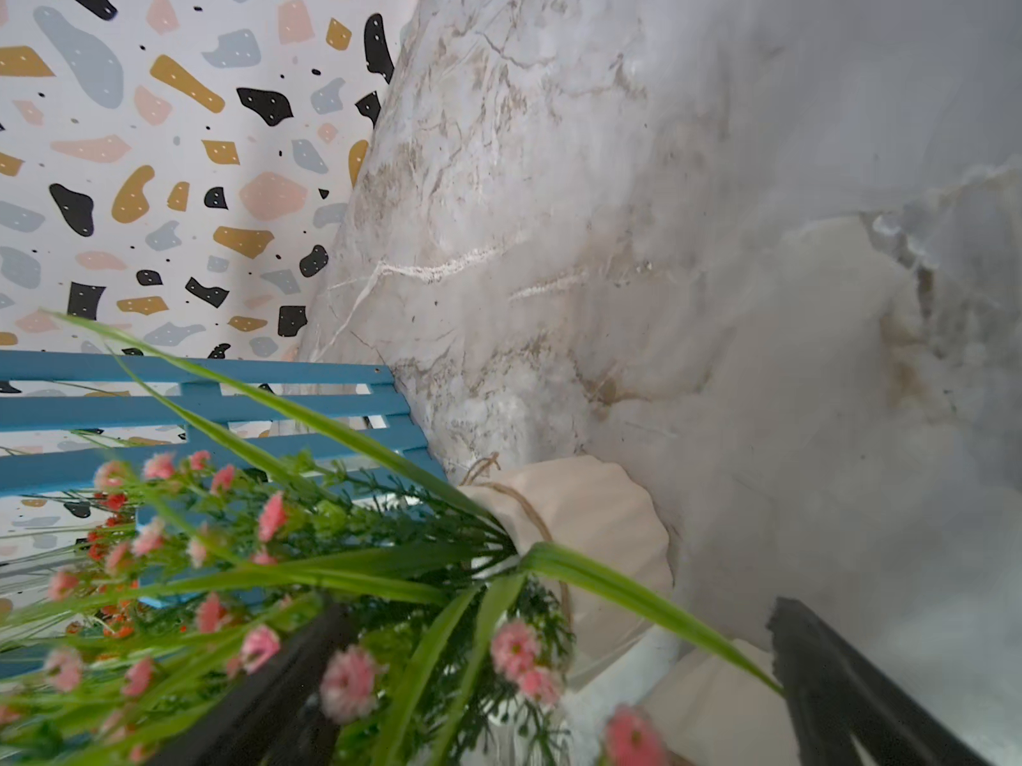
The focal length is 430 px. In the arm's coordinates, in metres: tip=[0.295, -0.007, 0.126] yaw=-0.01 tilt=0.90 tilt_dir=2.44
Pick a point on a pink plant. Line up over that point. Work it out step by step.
Pink plant: pixel (346, 690)
Spot straight below the gripper: (759, 525)
Offset right in the picture: about -0.027 m
Offset up in the picture: about -0.009 m
Picture right, in the arm's axes = (cos(yaw), sin(yaw)) = (cos(-0.01), sin(-0.01)) = (1.000, -0.010)
Picture up, in the arm's axes = (-sin(yaw), cos(yaw)) = (0.010, 1.000)
Move = offset right * picture right + offset up * picture up = -0.027 * (1.000, -0.010) + (-0.009) * (0.010, 1.000) = (-0.027, -0.009) m
Target = tip + move = (0.295, -0.007) + (-0.027, -0.009) = (0.268, -0.016) m
Length of the move = sqrt((-0.027)^2 + (-0.009)^2) = 0.028 m
Already lined up (within 0.02 m)? 0.028 >= 0.02, so no
